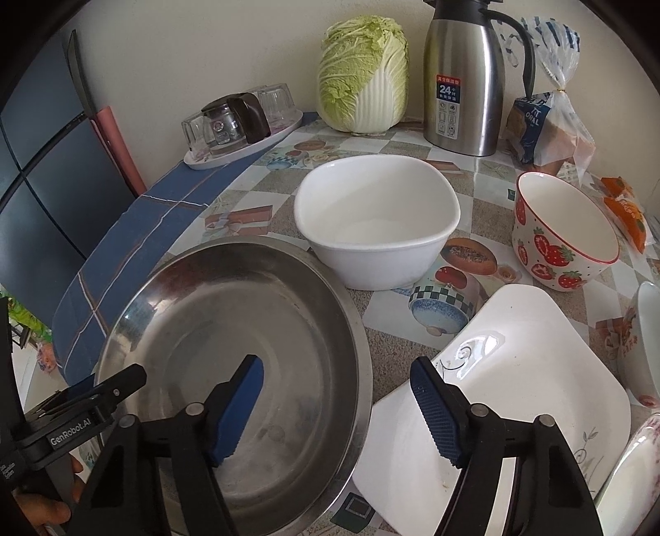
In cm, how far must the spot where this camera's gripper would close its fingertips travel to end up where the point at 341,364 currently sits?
1.4

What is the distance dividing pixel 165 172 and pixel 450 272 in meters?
1.238

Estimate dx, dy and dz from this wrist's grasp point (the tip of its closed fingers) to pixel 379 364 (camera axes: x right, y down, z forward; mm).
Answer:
(27, 11, 25)

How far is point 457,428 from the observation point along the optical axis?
62 mm

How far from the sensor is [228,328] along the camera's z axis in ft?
0.605

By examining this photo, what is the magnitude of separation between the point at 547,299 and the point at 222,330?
0.785 ft

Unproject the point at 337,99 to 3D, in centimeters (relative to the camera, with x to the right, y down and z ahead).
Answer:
(0.4, -27.1, 28.5)

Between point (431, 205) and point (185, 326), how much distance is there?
225 mm

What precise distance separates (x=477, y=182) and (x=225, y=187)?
0.333 meters

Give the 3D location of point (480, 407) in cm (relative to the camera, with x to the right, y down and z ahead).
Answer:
(4.9, 3.9, 6.8)

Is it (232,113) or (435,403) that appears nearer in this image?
(435,403)

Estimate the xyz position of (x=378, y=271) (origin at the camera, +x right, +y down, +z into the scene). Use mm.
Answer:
(27, -12, 155)

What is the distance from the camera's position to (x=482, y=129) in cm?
25.7

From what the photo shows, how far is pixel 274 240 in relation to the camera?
0.607 feet

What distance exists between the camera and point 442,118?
27.3 cm

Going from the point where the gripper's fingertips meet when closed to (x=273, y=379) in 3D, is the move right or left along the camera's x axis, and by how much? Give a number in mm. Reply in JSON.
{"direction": "left", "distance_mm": 42}

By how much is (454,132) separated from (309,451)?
0.397 meters

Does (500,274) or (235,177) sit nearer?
(500,274)

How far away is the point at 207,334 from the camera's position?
184mm

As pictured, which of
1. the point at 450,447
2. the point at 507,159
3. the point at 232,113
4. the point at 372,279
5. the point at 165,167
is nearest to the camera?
the point at 450,447

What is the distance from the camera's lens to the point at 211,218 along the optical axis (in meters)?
0.275

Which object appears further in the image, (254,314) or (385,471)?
(254,314)

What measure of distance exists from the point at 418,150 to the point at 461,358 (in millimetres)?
302

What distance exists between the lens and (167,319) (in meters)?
0.198

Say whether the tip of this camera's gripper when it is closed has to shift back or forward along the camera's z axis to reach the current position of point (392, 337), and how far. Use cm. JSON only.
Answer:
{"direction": "forward", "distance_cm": 3.5}

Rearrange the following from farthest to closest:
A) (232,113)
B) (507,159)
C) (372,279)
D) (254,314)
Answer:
(232,113), (507,159), (254,314), (372,279)

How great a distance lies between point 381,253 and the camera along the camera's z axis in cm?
13.5
